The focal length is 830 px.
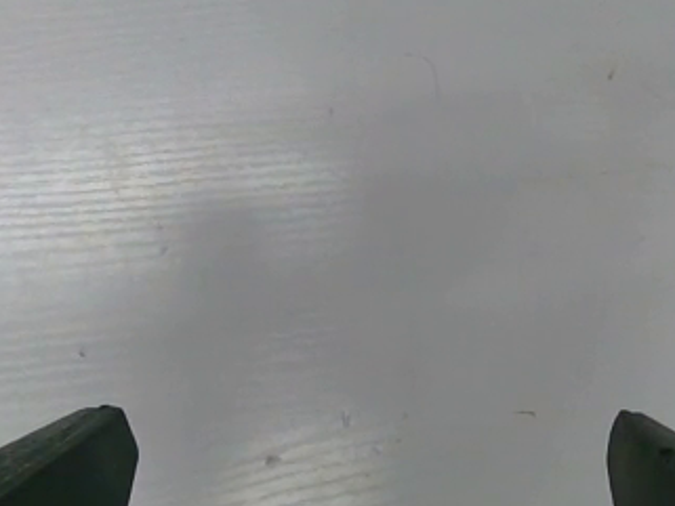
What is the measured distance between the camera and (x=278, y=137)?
26.8 centimetres

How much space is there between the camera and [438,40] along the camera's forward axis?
27.4cm

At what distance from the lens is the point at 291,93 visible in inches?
10.55

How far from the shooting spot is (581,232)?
0.283 metres

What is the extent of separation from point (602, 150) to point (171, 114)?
0.144 metres

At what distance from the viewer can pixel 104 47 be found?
26.0 cm

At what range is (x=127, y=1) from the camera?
0.854ft

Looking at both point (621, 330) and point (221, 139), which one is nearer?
point (221, 139)

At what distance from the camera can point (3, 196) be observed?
0.257 meters

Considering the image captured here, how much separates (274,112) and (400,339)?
8.4 cm

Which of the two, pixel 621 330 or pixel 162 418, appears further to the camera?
pixel 621 330

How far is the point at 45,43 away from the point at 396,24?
108mm

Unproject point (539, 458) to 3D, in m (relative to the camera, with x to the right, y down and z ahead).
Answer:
(0.072, 0.073, 0.285)

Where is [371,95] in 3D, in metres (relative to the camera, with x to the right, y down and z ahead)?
(0.011, -0.050, 0.271)

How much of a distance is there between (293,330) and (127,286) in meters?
0.054

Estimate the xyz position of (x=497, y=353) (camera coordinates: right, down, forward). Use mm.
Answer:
(55, 35, 281)

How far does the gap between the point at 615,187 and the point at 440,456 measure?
0.112 m

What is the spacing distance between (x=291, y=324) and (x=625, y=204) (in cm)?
12.4

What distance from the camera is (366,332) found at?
0.274 m

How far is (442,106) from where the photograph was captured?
27.5 centimetres
